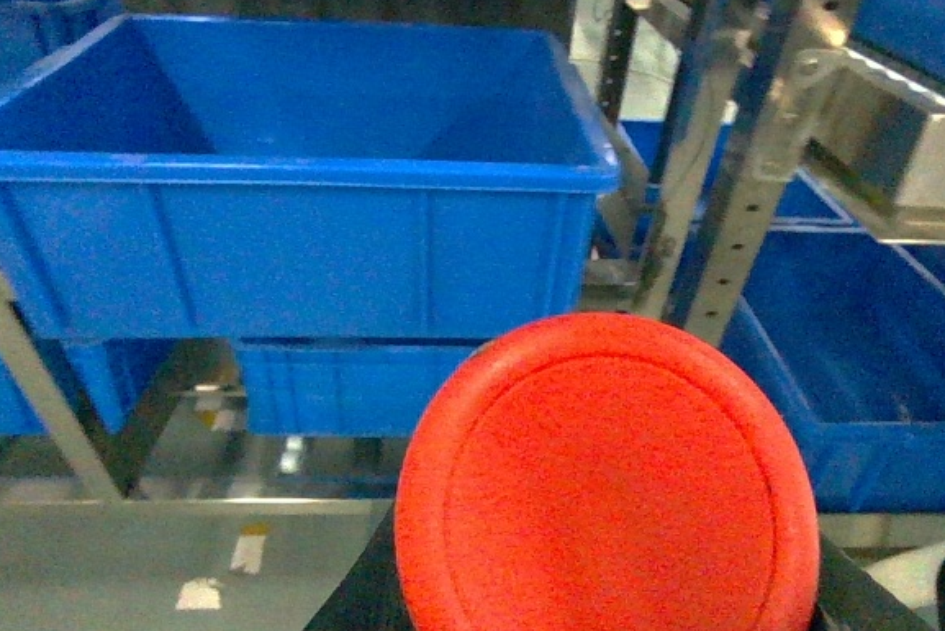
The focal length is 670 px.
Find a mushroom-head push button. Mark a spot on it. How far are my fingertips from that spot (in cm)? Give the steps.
Where the fingertips would meet: pixel (568, 416), depth: about 10.0 cm
Mushroom-head push button: pixel (610, 485), depth: about 6.7 cm
Ahead = object depth - fingertip depth = 6.7 - 10.0 = -3.3 cm
Right of the fingertips: about 0.1 cm
Down from the fingertips: about 0.0 cm
Straight-line distance = sqrt(ahead^2 + right^2 + down^2) = sqrt((-3.3)^2 + 0.1^2 + 0.0^2) = 3.3 cm
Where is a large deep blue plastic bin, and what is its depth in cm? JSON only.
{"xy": [285, 204], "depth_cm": 43.6}
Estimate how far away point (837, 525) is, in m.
0.829
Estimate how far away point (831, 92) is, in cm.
55.6
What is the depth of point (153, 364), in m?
0.911
